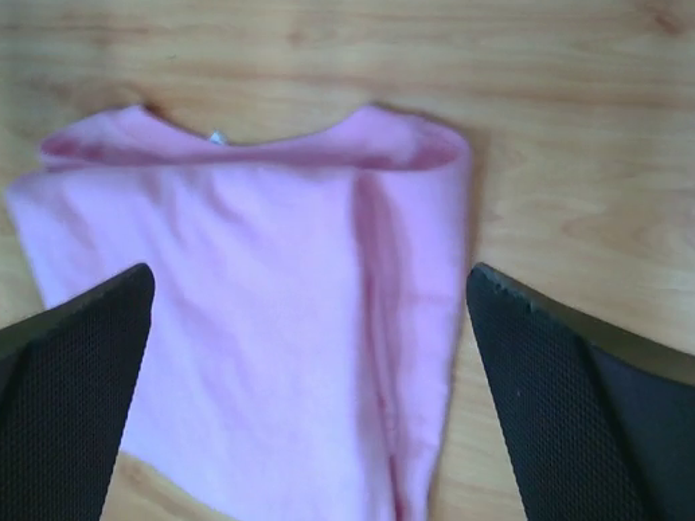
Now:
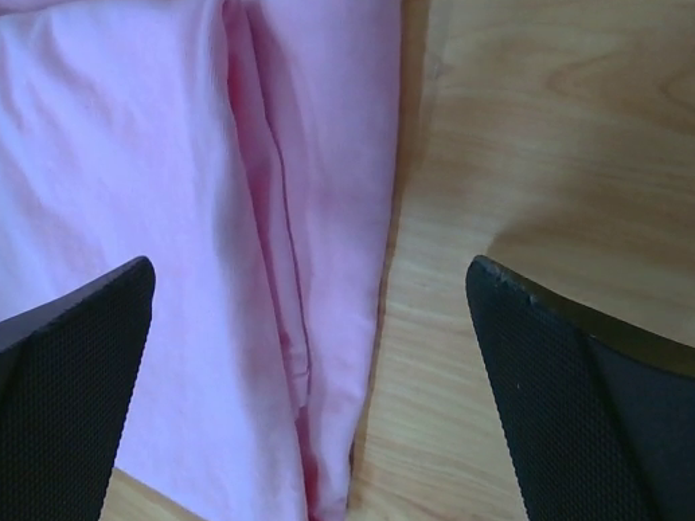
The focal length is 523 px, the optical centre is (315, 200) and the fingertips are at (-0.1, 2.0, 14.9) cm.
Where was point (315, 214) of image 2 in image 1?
[404, 309]
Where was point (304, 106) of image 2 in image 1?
[400, 239]
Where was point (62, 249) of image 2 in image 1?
[204, 335]
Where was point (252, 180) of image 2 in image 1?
[366, 287]
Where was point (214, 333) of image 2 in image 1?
[331, 398]
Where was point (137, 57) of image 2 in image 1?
[287, 204]
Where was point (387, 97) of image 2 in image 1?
[459, 235]
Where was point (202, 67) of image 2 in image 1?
[341, 218]
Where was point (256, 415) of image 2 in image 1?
[364, 459]
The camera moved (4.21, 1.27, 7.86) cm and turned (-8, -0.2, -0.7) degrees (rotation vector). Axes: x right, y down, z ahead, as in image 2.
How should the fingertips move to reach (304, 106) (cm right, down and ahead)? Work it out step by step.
In image 1: (400, 239)
Lens distortion: small
Corrected for the turn = (400, 239) rotated by (8, 0.2, 0.7) degrees = (402, 167)
Parallax in x = 402 - 304 = 98 px
Pixels from centre = 402 - 315 = 87 px
Depth = (focal length * move right - pixels from centre * move ahead) / parallax = (523 * 4.21 - 87 * 7.86) / 98 = (2201.83 - 683.82) / 98 = 1518.01 / 98 = 15.5 cm
Right of the camera = (x - centre x) * depth / focal length = (304 - 315) * 15.5 / 523 = -0.3 cm
Down from the camera = (y - centre y) * depth / focal length = (106 - 200) * 15.5 / 523 = -2.8 cm
From the fingertips = (right, down, depth) - fingertips = (-0.3, -2.8, 15.5) - (-0.1, 2.0, 14.9) = (-0.2, -4.8, 0.6) cm
Between the fingers? no
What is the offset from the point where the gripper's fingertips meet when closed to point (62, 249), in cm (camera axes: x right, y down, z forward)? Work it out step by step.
In image 1: (204, 335)
Lens distortion: small
Corrected for the turn = (204, 335) rotated by (8, 0.2, 0.7) degrees = (208, 258)
Parallax in x = 208 - 62 = 146 px
Pixels from centre = 208 - 315 = -107 px
Depth = (focal length * move right - pixels from centre * move ahead) / parallax = (523 * 4.21 - (-107) * 7.86) / 146 = (2201.83 - (-841.02)) / 146 = 3042.85 / 146 = 20.8 cm
Right of the camera = (x - centre x) * depth / focal length = (62 - 315) * 20.8 / 523 = -10.1 cm
Down from the camera = (y - centre y) * depth / focal length = (249 - 200) * 20.8 / 523 = 1.9 cm
From the fingertips = (right, down, depth) - fingertips = (-10.1, 1.9, 20.8) - (-0.1, 2.0, 14.9) = (-10.0, -0.1, 5.9) cm
Between the fingers? no
